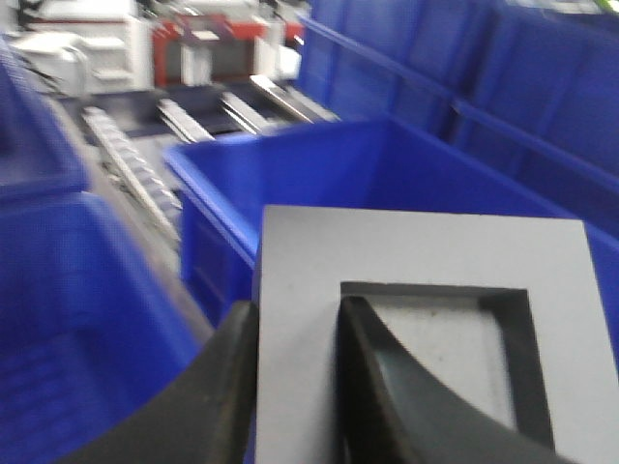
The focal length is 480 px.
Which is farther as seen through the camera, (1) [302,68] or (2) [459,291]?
(1) [302,68]

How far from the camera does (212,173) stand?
544mm

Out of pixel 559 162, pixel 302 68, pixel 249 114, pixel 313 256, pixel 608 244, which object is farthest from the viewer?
pixel 302 68

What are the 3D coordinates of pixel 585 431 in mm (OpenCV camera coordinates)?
(70, 54, 117)

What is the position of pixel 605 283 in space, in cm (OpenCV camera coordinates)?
(32.1, 7.6, 50.1)

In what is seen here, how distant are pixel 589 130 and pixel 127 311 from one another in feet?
2.003

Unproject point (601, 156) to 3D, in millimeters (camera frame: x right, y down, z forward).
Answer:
(400, -72, 634)

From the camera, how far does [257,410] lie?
10.8 centimetres

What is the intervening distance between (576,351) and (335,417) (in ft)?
0.218

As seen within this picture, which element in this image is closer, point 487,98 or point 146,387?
point 146,387

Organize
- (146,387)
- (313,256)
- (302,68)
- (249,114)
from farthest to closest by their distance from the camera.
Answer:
(302,68) → (249,114) → (146,387) → (313,256)

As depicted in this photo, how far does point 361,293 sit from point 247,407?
45 millimetres

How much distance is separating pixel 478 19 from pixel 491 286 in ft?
2.404

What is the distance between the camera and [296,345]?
11.4 centimetres

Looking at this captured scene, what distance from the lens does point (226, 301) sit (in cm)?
48.4

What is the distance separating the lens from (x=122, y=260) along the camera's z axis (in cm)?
37.0

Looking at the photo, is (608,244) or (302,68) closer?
(608,244)

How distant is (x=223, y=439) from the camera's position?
6.9 cm

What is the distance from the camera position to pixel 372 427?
0.084 m

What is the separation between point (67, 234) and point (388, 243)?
379 mm

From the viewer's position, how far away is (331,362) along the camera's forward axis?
113 mm

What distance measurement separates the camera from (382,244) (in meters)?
0.127

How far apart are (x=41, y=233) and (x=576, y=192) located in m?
0.659
